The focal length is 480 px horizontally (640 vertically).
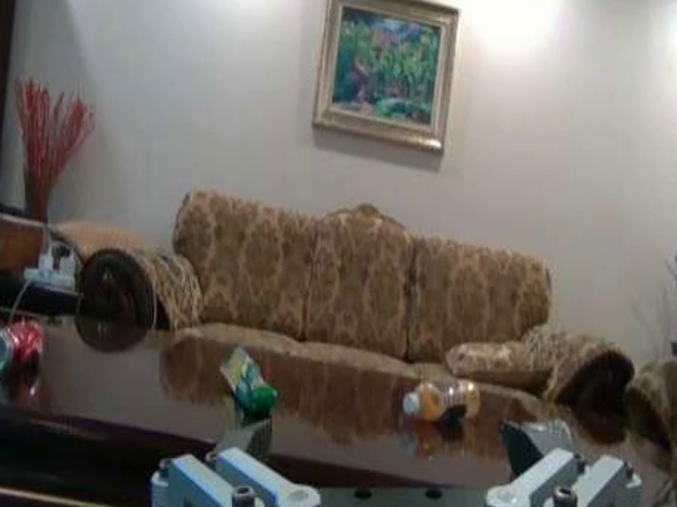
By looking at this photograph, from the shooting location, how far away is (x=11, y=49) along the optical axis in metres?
2.931

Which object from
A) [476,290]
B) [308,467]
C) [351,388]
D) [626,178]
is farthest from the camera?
[626,178]

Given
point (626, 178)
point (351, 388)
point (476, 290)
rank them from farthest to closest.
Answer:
point (626, 178), point (476, 290), point (351, 388)

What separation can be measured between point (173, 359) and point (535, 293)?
200.5 cm

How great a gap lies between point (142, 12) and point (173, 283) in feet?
4.779

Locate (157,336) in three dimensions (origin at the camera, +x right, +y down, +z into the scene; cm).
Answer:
(-53.4, 18.4, 144.1)

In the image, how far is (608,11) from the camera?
2912 mm

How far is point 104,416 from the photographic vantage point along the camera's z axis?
29.41 inches

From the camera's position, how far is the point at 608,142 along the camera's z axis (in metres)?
2.893

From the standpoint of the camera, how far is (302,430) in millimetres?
837

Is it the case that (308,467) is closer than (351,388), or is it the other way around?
(308,467)

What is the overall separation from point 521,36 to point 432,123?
0.684m

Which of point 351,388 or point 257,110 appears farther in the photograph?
point 257,110

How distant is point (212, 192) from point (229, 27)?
2.702 ft

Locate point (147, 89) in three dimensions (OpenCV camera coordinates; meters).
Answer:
(-1.137, -0.734, 2.944)

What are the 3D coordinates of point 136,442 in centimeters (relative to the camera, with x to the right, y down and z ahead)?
(-30.1, 21.2, 72.3)

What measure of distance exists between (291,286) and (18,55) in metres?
1.976

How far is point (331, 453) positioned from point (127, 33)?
9.188 feet

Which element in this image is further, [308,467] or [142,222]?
[142,222]

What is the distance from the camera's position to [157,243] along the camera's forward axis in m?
2.904

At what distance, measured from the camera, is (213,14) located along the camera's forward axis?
2952 mm

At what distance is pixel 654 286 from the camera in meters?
2.860

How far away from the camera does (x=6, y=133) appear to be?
293.7 centimetres
